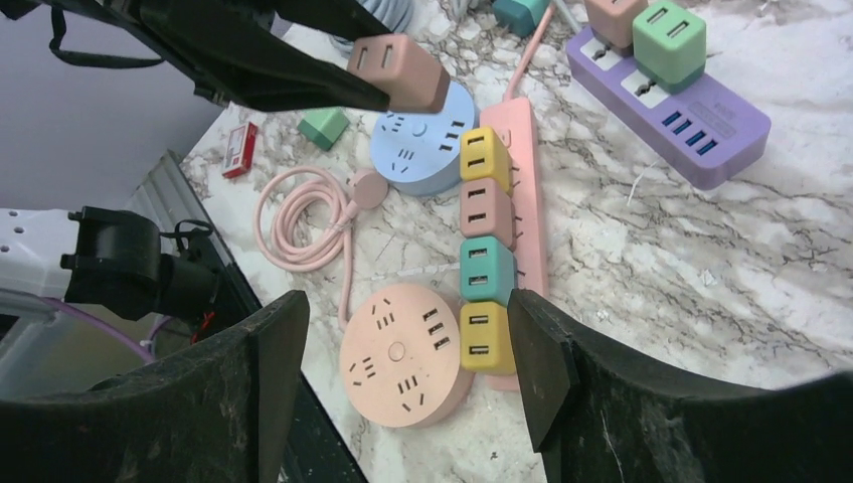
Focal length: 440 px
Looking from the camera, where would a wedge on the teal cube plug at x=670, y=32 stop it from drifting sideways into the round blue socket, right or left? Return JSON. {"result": "left"}
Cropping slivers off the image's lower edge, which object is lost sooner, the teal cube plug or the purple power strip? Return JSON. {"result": "the purple power strip"}
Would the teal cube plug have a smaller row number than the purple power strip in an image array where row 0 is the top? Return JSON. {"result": "yes"}
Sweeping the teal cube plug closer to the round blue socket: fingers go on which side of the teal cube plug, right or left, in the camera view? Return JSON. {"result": "right"}
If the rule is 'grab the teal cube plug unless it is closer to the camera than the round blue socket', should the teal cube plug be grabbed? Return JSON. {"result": "no"}
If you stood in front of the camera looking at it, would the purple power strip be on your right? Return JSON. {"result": "no"}
